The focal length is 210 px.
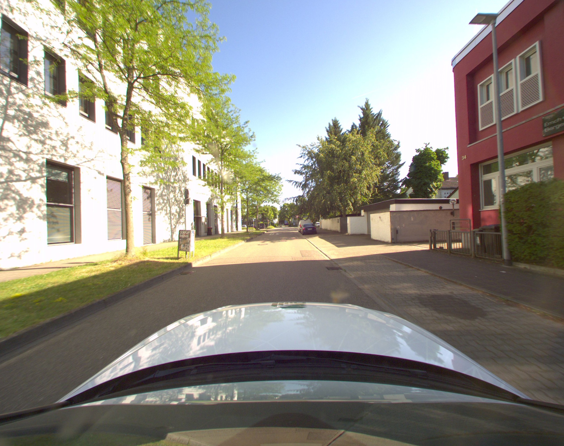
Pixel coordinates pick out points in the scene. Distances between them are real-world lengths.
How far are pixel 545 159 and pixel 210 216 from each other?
29045mm

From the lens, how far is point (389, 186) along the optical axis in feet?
86.4

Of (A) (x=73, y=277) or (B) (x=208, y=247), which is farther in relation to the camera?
(B) (x=208, y=247)

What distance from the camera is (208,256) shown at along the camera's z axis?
32.9ft

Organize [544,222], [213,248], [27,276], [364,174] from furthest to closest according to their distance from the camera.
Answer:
[364,174], [213,248], [27,276], [544,222]

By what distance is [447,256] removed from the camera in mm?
7625

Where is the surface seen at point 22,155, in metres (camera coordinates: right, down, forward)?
(-10.39, -2.58, 8.31)

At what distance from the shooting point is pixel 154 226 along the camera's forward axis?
16.7m

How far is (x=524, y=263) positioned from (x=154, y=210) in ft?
66.2

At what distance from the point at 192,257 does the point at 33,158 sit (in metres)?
7.64

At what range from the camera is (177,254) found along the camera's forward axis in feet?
33.0

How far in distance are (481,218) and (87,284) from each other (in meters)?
13.6

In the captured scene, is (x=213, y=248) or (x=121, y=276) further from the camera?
(x=213, y=248)

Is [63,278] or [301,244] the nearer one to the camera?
[63,278]

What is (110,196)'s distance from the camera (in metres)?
12.8

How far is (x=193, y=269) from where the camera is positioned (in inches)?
292

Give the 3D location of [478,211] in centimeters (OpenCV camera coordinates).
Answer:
(805, -42, 883)

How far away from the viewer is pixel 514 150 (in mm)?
7255

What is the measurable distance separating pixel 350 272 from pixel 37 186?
12.9 metres

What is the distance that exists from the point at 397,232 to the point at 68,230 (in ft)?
58.5

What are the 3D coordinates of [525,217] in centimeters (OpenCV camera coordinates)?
(613, -10, 539)

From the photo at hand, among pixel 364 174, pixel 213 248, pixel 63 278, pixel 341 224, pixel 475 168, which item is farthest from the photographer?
pixel 341 224

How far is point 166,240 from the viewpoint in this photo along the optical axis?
18.1 m
